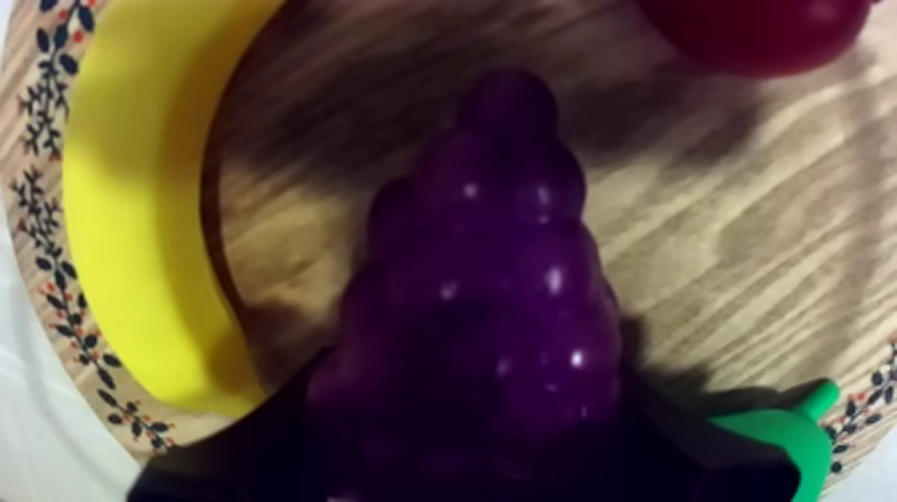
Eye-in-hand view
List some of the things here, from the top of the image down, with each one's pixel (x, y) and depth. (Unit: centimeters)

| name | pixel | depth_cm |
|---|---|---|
| yellow toy banana | [151, 82] | 8.0 |
| round wooden plate | [744, 231] | 12.1 |
| green toy pepper | [797, 431] | 12.1 |

